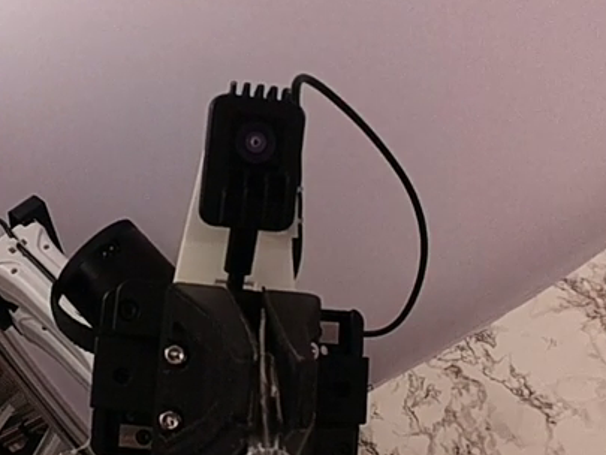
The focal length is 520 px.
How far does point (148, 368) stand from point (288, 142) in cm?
9.6

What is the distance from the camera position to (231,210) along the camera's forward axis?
0.188 m

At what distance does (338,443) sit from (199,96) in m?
0.445

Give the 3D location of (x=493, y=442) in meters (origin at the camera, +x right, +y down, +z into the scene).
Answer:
(0.169, 0.185, 0.405)

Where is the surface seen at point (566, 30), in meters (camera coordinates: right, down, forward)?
(0.332, -0.244, 0.558)

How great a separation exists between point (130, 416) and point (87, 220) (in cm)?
44.1

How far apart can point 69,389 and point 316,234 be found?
0.387 meters

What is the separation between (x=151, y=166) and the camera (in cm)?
55.6

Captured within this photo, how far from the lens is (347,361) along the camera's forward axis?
0.196 m

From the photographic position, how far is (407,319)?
0.629m

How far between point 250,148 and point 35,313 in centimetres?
28.5

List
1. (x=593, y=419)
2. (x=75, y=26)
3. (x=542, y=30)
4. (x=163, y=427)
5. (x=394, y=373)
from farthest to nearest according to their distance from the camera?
(x=394, y=373), (x=542, y=30), (x=75, y=26), (x=593, y=419), (x=163, y=427)

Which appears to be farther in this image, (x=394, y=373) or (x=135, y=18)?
(x=394, y=373)

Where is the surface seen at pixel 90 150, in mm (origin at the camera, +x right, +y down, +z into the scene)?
(-239, -89, 545)

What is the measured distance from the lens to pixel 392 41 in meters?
0.546

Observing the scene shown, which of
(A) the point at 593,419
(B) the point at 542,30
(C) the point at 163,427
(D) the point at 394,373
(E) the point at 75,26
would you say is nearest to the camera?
(C) the point at 163,427

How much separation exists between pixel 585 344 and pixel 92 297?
0.436m

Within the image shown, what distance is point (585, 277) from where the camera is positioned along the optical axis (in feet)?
1.727

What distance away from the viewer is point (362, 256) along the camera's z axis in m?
0.605

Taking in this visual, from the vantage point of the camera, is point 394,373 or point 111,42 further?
point 394,373

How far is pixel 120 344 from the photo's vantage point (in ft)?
0.571

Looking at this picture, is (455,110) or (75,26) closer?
(75,26)

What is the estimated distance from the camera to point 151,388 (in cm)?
17.3
